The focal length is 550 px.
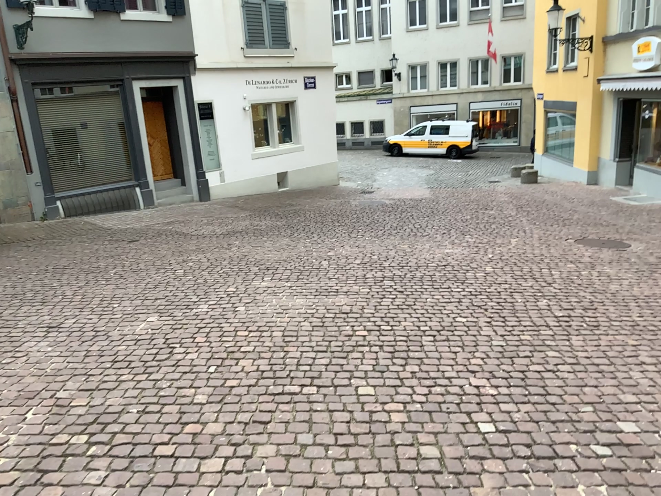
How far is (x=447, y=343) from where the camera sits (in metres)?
4.00

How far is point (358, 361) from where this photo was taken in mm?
3695

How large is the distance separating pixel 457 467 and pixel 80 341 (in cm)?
309

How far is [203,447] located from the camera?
267 cm

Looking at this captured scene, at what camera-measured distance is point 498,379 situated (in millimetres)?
3373

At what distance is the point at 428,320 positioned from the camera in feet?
14.8

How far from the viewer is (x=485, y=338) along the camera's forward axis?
4074 mm

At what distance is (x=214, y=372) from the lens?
357 cm

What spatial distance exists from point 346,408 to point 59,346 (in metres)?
2.42

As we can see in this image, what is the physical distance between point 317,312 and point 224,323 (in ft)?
2.67

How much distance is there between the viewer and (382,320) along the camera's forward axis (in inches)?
179

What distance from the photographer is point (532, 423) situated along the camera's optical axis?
9.32 feet

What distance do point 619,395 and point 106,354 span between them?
337cm

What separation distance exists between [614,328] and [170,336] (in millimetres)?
3451

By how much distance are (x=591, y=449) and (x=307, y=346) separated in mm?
1998

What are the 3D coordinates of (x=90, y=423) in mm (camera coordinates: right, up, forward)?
(-1253, -937, 2924)

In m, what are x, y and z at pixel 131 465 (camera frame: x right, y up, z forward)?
(-0.89, -1.00, 2.52)

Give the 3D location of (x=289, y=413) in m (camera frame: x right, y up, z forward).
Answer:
(-0.20, -0.90, 3.00)
